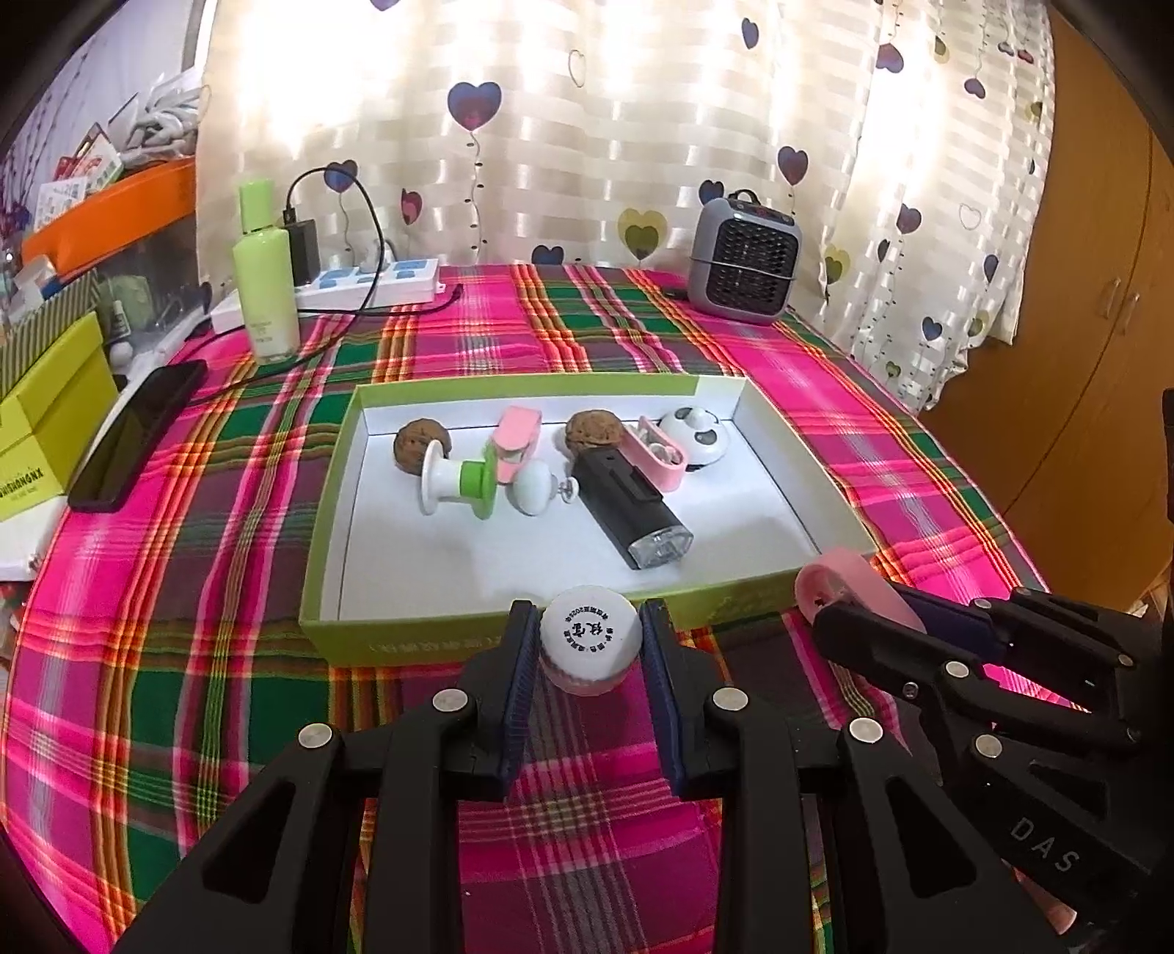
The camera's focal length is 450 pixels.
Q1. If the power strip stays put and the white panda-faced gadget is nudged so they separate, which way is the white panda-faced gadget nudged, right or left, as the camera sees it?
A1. right

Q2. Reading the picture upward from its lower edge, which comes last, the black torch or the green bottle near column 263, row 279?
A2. the green bottle

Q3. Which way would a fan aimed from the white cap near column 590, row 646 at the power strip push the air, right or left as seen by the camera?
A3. left

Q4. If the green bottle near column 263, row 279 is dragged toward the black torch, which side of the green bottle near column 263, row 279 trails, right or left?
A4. left

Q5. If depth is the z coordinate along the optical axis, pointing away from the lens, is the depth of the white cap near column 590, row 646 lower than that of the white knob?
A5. yes

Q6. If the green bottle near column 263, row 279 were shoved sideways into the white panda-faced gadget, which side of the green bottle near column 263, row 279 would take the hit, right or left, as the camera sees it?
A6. right

